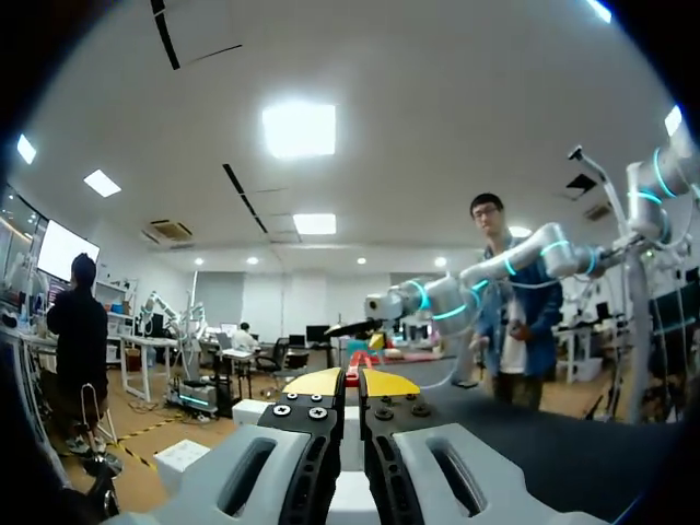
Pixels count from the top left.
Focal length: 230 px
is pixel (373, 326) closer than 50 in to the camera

yep

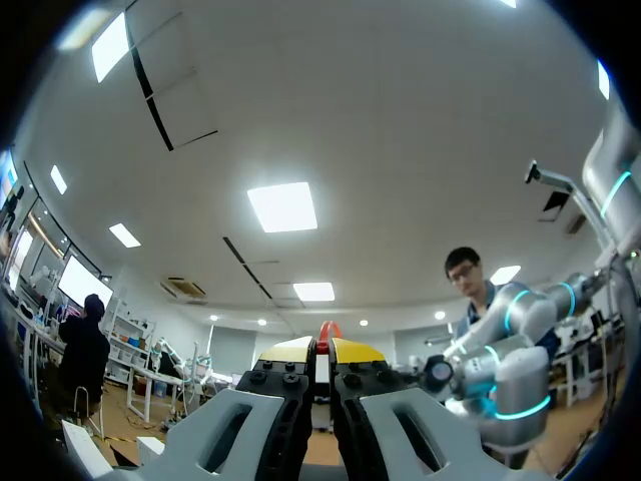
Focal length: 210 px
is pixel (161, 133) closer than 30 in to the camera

nope

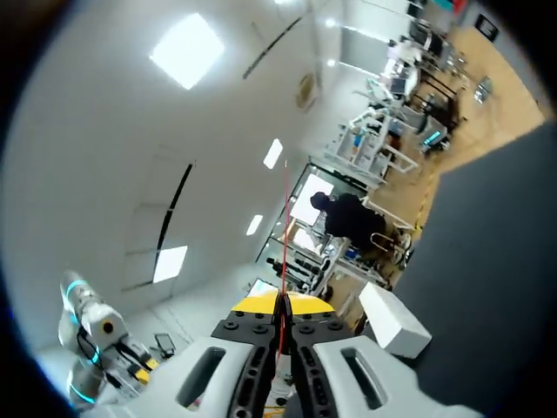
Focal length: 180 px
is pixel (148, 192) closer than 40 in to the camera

nope

